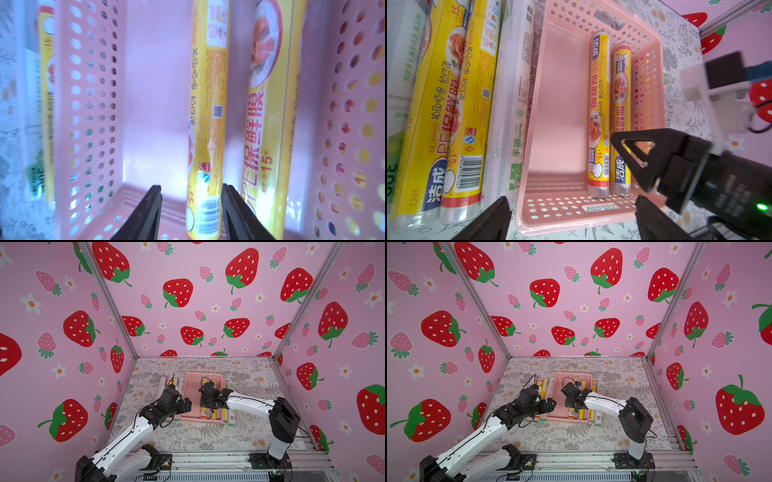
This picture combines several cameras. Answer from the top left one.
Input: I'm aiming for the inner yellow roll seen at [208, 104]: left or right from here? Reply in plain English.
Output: With the gripper as reference, the inner yellow roll seen at [208, 104] sits to the right.
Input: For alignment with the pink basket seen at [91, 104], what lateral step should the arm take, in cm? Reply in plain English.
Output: Measured left/right from the fingertips, the pink basket seen at [91, 104] sits 11.9 cm left.
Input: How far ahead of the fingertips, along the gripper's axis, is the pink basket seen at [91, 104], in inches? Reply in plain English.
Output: For the fingertips to be even with the pink basket seen at [91, 104], the arm must advance 3.5 in.
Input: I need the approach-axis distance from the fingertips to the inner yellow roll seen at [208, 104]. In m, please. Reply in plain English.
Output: For the fingertips to be even with the inner yellow roll seen at [208, 104], the arm must advance 0.057 m.
